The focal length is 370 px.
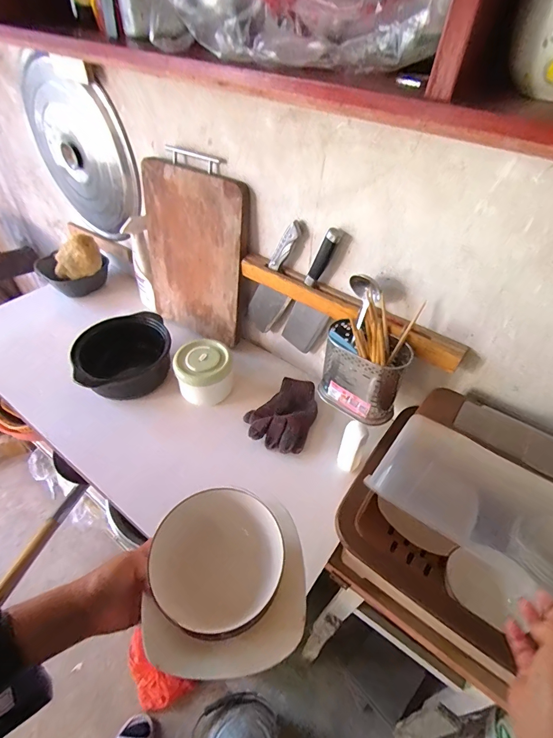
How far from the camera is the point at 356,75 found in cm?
32.2

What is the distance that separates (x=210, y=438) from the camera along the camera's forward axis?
0.807m

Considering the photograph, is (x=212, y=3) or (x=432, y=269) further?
(x=432, y=269)

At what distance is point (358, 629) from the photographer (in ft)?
3.644

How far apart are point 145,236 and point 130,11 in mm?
537

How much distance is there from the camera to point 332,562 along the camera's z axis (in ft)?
2.247

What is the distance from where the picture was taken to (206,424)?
32.33 inches

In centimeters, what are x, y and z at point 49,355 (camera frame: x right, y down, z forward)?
(-65.0, -3.9, 106.3)

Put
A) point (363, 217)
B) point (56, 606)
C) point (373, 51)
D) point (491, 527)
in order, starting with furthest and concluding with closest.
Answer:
point (491, 527) → point (363, 217) → point (56, 606) → point (373, 51)

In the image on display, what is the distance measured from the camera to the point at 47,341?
1.065m

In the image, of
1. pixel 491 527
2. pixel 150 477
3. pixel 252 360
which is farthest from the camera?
pixel 252 360

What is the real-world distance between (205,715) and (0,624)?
2.936 ft

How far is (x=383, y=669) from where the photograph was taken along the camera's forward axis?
1060 mm

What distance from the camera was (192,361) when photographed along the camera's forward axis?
2.657ft

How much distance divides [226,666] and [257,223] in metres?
0.717

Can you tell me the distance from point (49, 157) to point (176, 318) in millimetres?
606

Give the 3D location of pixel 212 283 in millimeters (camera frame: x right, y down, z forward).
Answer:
(-153, -205, 887)

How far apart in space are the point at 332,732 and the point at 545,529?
2.909ft

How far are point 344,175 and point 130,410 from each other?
0.677 metres

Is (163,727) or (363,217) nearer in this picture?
(363,217)

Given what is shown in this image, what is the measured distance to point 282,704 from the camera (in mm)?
1048

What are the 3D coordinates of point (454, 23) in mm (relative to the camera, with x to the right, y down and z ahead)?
(115, -224, 241)

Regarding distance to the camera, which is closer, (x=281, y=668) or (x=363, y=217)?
(x=363, y=217)
